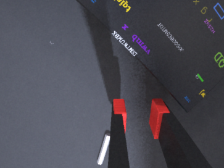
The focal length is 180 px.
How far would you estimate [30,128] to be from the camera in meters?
0.14

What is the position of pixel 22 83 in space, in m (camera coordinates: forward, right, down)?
(0.122, -0.066, 0.000)

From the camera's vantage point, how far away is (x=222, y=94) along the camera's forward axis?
5.10 inches

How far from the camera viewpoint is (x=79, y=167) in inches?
5.94

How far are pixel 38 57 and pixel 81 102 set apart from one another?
0.04m

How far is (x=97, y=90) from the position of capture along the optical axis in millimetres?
125

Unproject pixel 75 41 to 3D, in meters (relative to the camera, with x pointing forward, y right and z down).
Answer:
(0.113, -0.024, -0.027)

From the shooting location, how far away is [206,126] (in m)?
0.14

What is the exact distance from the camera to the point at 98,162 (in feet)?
0.47

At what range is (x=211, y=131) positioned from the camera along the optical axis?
14.2cm

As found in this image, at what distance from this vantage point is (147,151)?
0.15 meters

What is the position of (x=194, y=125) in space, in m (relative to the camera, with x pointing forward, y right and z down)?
(0.138, 0.070, 0.035)

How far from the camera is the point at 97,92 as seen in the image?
0.412 feet
